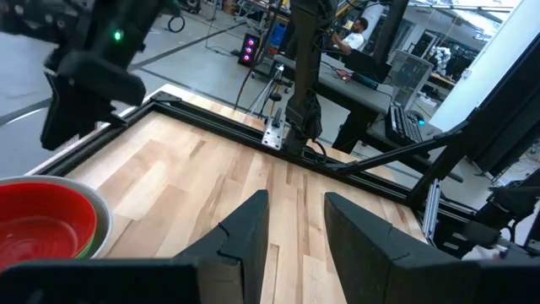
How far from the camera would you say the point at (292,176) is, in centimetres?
65.9

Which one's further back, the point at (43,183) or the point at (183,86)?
point at (183,86)

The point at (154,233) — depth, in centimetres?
40.0

